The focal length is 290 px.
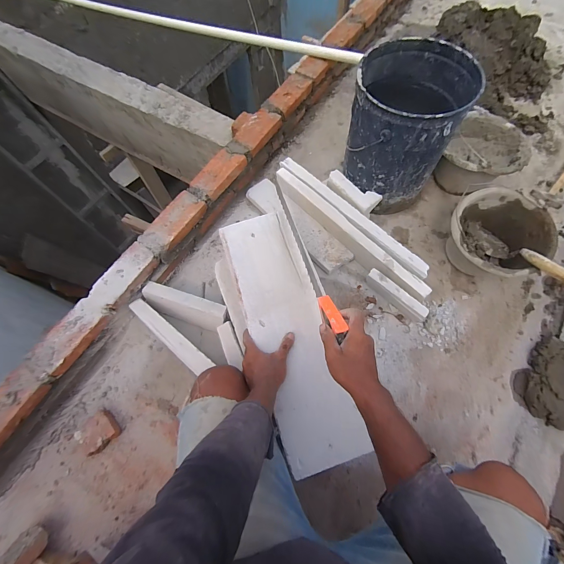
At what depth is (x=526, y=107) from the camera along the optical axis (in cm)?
113.5

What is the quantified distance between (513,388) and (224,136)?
131.3 cm

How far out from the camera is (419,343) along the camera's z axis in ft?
2.693

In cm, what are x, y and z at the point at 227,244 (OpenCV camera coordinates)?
(-14.1, -9.6, 74.9)

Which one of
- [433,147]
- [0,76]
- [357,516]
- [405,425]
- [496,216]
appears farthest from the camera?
[0,76]

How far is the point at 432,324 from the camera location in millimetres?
824

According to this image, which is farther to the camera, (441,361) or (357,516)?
(441,361)

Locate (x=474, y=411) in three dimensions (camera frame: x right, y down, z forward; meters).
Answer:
(0.496, 0.335, 0.745)

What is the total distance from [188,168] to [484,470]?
64.18 inches

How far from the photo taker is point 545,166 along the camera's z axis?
102.8cm

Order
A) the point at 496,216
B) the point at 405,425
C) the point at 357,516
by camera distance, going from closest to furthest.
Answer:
the point at 405,425 < the point at 357,516 < the point at 496,216

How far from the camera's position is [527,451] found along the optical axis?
699mm

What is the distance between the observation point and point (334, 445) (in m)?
0.562

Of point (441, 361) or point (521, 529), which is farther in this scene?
point (441, 361)

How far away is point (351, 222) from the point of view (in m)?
0.864

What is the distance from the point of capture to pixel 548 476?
2.200 ft

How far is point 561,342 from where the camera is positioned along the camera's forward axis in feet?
2.480

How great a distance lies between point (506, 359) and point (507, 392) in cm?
8.5

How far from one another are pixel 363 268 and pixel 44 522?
1.051 metres

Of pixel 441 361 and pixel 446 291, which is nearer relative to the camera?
pixel 441 361

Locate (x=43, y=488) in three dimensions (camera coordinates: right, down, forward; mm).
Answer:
(-605, 524, 725)

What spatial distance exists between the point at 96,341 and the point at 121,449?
0.288m

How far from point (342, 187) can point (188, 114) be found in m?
0.809
